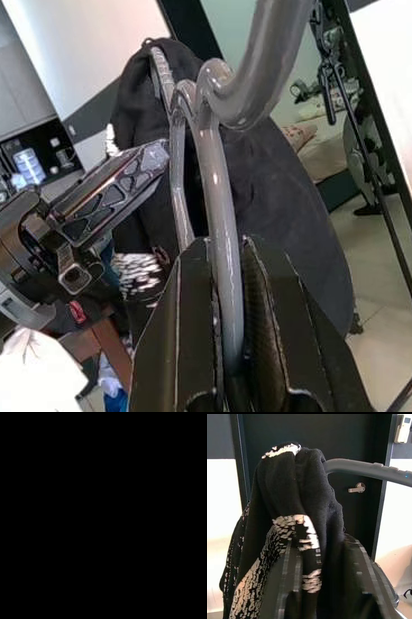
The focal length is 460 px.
The spot at pixel (8,263) has a depth from the camera of 197 millimeters.
The distance between the camera and the grey bar at (214,148) comes out to 90 millimeters.
The depth at the spot at pixel (401,0) is 891 millimeters.
From the camera's viewpoint, the closer of the spot at pixel (349,31) and the spot at pixel (143,355) is the spot at pixel (143,355).
